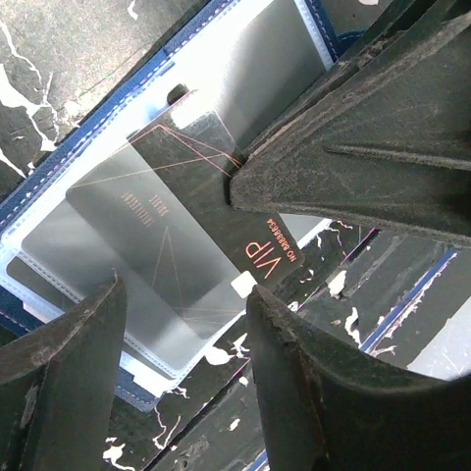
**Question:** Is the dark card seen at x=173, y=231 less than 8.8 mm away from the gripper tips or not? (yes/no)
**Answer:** no

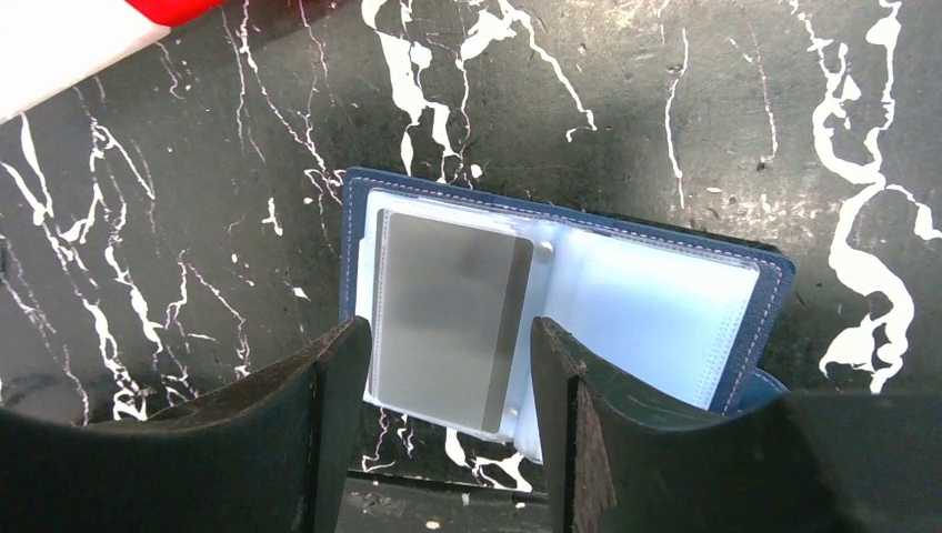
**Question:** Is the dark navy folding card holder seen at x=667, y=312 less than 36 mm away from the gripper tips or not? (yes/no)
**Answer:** no

